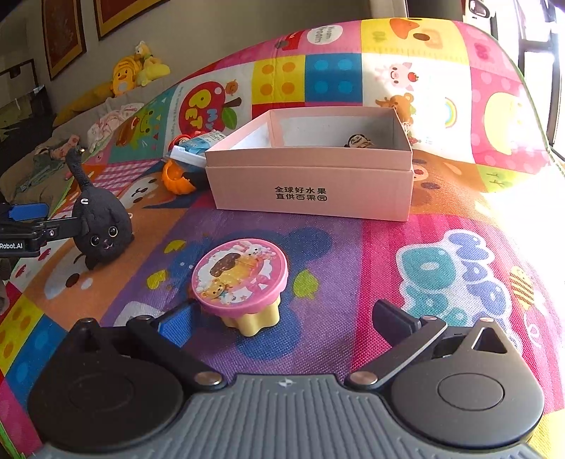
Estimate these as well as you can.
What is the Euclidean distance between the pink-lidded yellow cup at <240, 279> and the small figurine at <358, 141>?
The small figurine at <358, 141> lies at a distance from the pink-lidded yellow cup at <240, 279> of about 0.278 m.
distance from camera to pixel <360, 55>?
The depth at pixel <360, 55> is 0.367 m.
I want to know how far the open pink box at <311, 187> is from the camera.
In camera coordinates, the open pink box at <311, 187> has a depth of 0.236 m.
